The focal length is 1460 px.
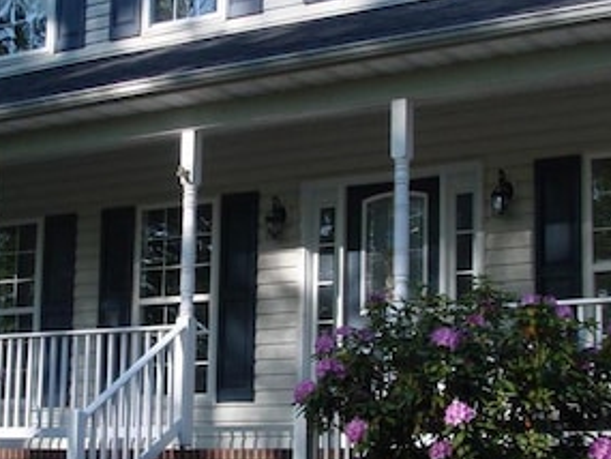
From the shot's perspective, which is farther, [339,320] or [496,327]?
[339,320]

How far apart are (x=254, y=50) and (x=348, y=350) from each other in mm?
3497

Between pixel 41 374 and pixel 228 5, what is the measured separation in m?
4.04

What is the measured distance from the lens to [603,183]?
37.4ft

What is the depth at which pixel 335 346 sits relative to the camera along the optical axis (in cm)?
918

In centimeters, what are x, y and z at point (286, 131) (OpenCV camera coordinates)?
(-17, -86, 1294)

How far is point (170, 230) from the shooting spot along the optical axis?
44.7 ft

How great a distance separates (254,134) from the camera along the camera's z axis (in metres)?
13.0

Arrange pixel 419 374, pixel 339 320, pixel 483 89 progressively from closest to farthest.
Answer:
pixel 419 374
pixel 483 89
pixel 339 320

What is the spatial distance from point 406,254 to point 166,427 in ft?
7.89

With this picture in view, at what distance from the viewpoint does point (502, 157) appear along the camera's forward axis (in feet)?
38.9

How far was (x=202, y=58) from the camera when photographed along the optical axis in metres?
12.1

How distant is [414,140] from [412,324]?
3.32 metres

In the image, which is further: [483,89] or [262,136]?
[262,136]

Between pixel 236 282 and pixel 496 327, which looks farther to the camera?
pixel 236 282

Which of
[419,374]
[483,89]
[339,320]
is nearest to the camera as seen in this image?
[419,374]

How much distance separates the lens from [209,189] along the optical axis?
1337 cm

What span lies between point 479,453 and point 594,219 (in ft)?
11.1

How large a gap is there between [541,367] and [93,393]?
5.36 m

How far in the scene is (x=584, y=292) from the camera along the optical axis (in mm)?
11230

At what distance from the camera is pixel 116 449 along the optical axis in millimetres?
10722

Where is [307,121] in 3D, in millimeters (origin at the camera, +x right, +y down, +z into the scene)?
(16, -866, 11718)

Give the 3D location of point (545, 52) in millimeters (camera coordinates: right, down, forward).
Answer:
(1631, -1202, 10032)
